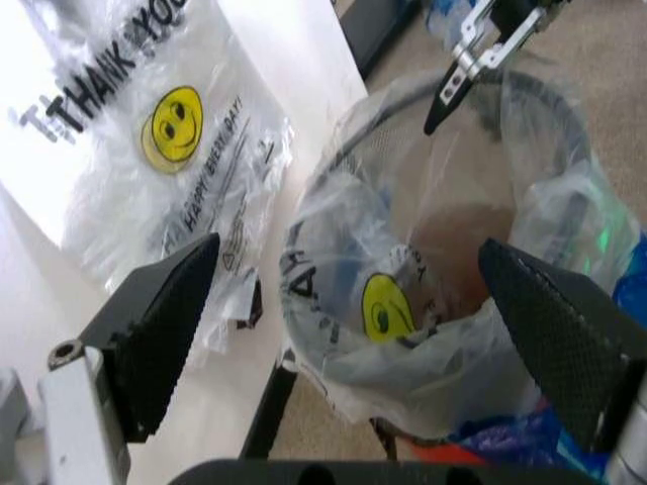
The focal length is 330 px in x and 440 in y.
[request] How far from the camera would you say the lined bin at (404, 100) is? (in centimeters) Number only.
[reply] 31.2
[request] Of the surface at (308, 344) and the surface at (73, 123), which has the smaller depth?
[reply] surface at (308, 344)
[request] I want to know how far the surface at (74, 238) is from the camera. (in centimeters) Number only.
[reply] 31.3
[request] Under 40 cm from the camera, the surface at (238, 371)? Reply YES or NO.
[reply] NO
